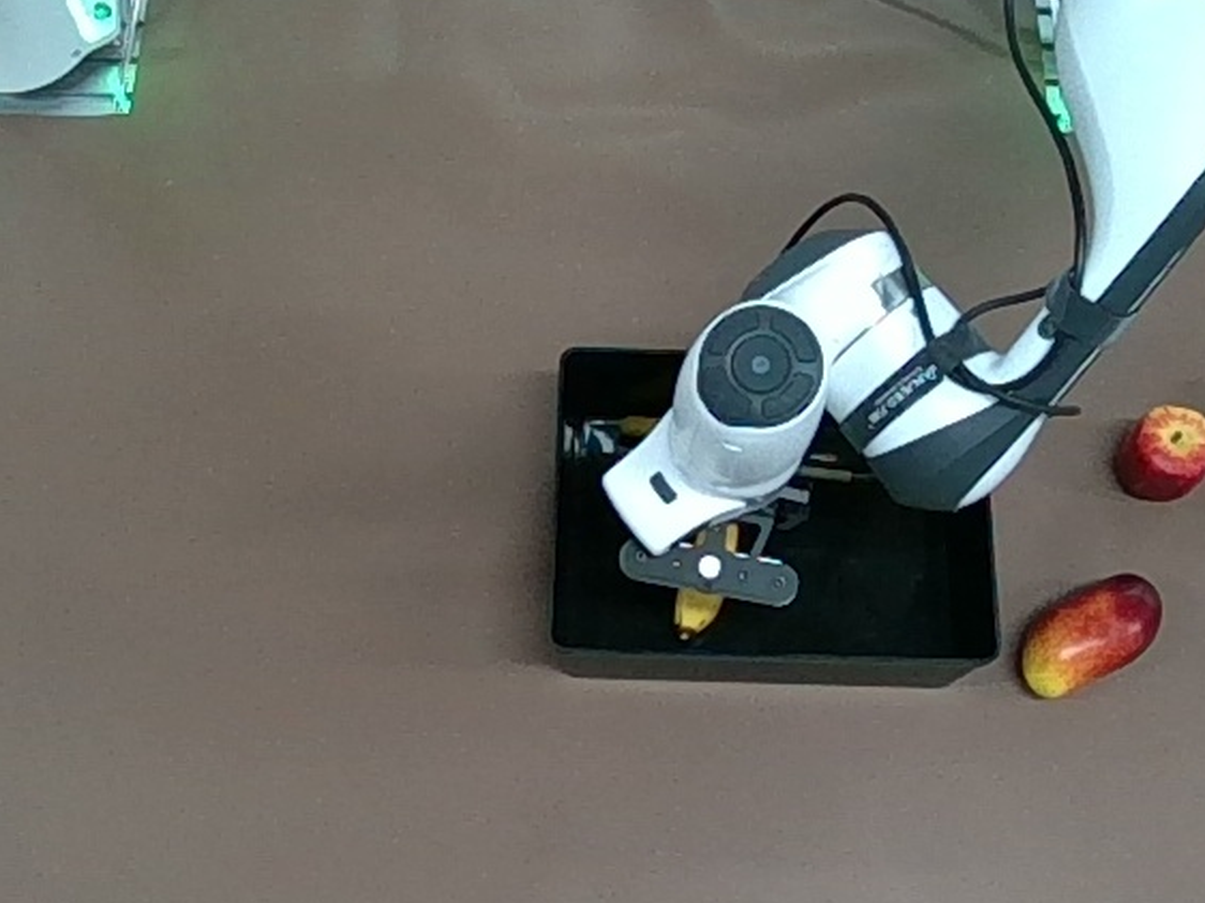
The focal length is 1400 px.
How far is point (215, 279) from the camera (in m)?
1.205
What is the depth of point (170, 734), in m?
1.079
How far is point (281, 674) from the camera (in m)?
1.092
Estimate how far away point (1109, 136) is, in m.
0.704
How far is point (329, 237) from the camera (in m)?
1.218
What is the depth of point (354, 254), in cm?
121.2
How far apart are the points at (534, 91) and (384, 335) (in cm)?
27.2
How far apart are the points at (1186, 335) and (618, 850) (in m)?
0.651
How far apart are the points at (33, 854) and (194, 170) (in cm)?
60.4
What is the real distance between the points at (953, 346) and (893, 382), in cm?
4.0
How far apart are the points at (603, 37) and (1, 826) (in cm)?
84.9
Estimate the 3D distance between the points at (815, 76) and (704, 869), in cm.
71.9
